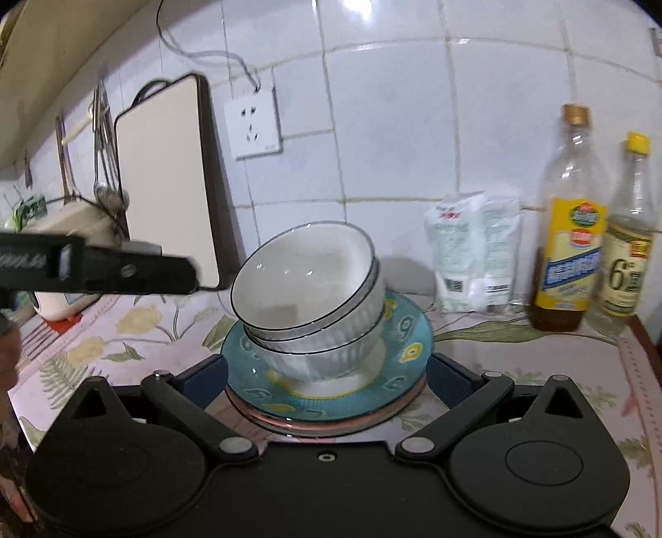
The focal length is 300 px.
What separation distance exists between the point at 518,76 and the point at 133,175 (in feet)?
2.117

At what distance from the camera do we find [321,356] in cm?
21.4

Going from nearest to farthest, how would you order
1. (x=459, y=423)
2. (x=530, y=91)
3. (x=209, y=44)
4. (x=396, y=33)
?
(x=459, y=423) < (x=530, y=91) < (x=396, y=33) < (x=209, y=44)

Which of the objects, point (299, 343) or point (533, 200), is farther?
point (533, 200)

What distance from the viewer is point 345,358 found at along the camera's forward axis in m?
0.226

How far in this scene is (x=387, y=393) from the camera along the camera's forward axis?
0.729ft

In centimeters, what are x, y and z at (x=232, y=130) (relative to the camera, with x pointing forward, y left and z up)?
(39.8, 13.9, 23.1)

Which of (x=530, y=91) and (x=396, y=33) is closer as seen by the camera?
(x=530, y=91)

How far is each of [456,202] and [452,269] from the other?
77 millimetres

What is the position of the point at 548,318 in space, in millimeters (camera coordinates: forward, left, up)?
(294, -260, -37)

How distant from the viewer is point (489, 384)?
0.278ft

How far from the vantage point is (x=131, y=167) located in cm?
48.2

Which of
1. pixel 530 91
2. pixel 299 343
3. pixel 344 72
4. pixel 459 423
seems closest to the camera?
pixel 459 423

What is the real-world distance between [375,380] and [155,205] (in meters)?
0.481

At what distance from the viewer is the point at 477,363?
280 millimetres

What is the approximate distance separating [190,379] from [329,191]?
0.349m

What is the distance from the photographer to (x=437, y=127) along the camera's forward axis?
0.308 m

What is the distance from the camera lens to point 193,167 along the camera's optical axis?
42.2cm

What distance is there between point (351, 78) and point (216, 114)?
8.56 inches

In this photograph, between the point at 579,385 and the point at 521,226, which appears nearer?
the point at 579,385

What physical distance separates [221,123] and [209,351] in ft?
1.088

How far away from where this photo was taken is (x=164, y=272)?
0.117 metres

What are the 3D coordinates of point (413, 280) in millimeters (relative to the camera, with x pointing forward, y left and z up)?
(414, -119, 10)
